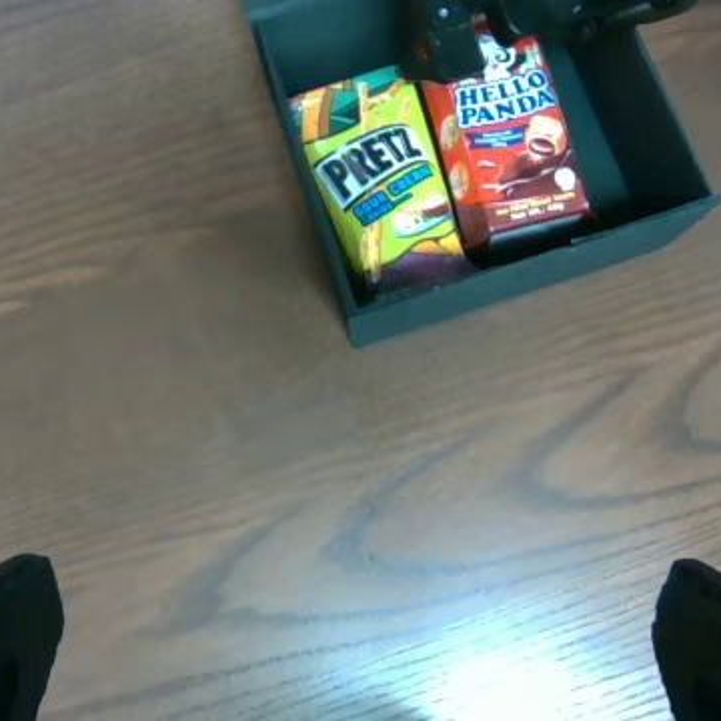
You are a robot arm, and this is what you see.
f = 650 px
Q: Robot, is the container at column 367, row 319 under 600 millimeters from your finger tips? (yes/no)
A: Yes
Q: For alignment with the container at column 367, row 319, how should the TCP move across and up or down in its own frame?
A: Right 8 millimeters and down 56 millimeters
